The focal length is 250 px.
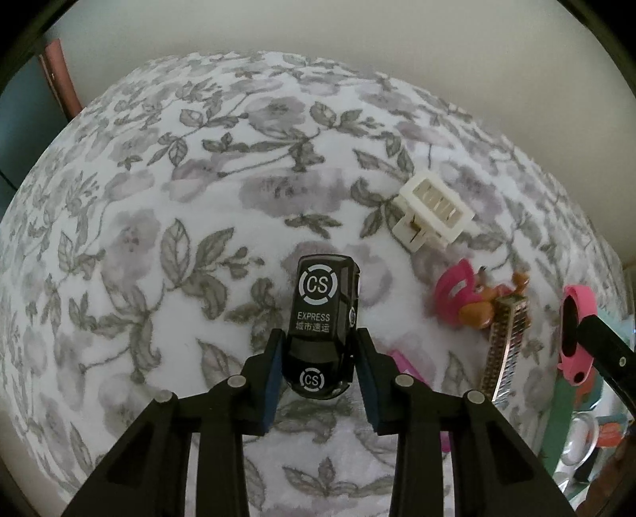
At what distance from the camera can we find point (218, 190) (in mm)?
163

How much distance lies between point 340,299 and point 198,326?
8.8 cm

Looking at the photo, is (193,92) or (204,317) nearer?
(204,317)

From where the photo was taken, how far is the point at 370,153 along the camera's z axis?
193 mm

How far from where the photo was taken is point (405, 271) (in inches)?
6.11

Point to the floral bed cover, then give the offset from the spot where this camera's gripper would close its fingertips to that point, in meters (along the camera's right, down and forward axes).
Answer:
[159, 239], offset (-0.113, -0.059, 0.019)

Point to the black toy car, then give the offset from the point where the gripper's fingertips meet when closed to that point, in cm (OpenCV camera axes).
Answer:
(324, 318), offset (0.4, -1.5, -2.6)

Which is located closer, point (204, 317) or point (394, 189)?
point (204, 317)

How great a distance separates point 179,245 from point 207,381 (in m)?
0.092

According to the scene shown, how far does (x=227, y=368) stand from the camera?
4.95 inches

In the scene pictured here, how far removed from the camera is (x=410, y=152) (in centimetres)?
19.8

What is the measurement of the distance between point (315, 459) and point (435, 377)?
88 mm

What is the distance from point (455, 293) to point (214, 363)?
14.5 cm

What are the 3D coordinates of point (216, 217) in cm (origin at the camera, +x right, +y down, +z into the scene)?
(-6.9, -3.8, 15.6)

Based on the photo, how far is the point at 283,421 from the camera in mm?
118

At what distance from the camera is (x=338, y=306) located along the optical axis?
106mm

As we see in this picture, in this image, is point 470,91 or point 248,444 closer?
point 248,444

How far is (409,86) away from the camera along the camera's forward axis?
26.0 centimetres

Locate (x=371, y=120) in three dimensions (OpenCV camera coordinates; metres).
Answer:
(0.057, -0.159, 0.214)
